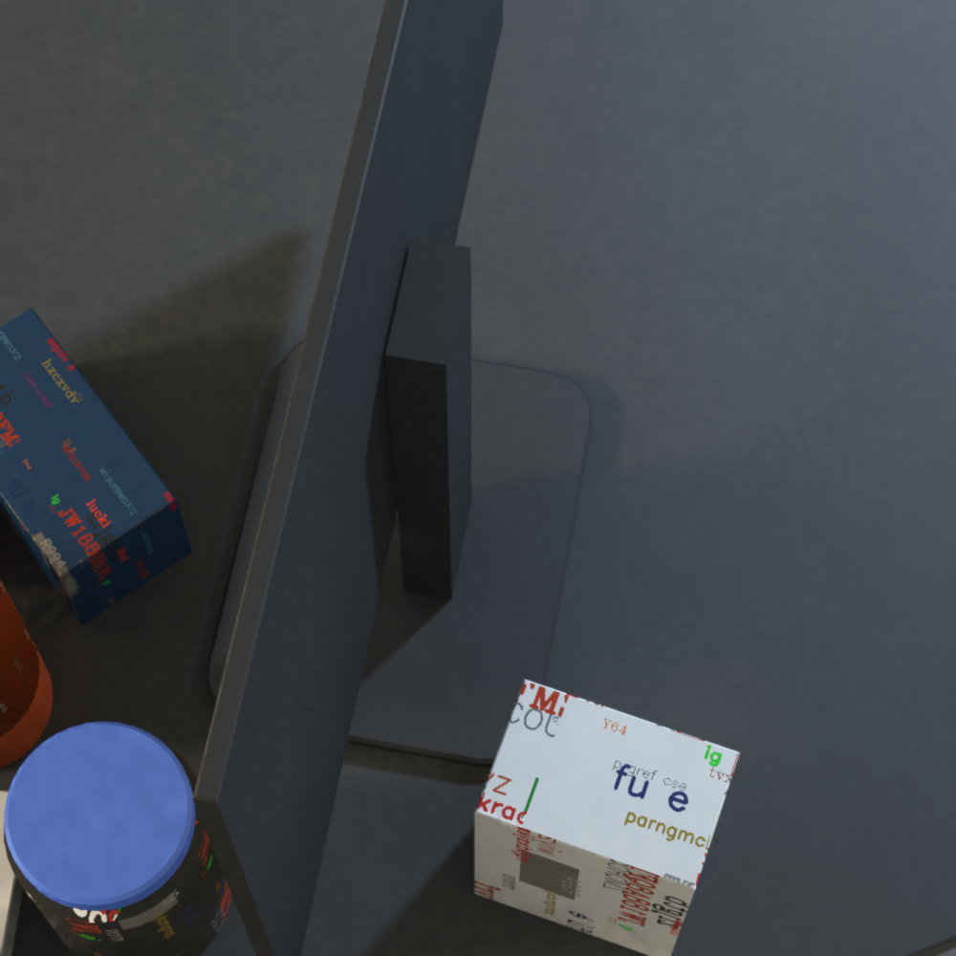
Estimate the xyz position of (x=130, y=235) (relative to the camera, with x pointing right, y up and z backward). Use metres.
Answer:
(-0.192, 0.134, -1.285)

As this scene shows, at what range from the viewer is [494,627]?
118.3cm

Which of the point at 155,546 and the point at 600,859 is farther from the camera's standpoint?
the point at 155,546

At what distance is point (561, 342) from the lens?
125.9 centimetres

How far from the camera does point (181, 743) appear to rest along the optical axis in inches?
46.03

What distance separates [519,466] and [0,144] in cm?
35.3

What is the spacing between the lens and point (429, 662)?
3.858 feet

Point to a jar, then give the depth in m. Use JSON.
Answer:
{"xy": [115, 844], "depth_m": 0.997}

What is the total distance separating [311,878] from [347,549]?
6.39 inches

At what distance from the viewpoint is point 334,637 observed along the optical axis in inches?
37.25

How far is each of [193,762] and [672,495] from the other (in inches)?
11.20

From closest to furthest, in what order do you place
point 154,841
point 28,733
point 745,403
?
1. point 154,841
2. point 28,733
3. point 745,403

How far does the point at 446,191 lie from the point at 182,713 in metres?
0.300

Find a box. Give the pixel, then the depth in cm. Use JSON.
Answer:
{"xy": [77, 478], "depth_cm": 114.8}

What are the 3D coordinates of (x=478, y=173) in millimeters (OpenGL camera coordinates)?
(0, 170, -1301)

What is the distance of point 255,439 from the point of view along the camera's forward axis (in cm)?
123.6

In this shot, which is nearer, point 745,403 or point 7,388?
point 7,388

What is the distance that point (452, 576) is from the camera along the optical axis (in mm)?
1170

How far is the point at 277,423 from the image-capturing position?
1229 mm
